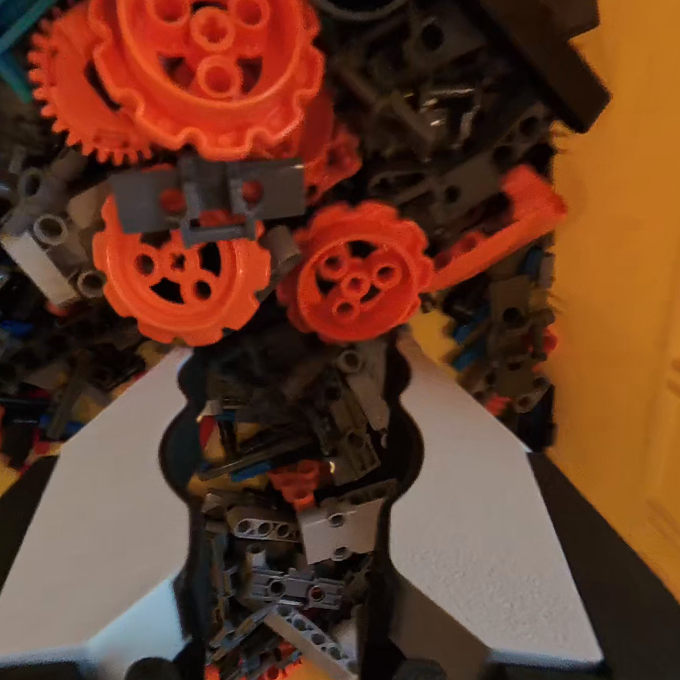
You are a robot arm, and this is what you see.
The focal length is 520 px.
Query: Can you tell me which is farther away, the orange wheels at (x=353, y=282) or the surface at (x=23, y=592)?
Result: orange wheels at (x=353, y=282)
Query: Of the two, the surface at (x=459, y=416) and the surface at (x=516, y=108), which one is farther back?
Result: surface at (x=516, y=108)
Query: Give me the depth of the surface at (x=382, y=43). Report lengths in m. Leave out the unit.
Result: 0.118
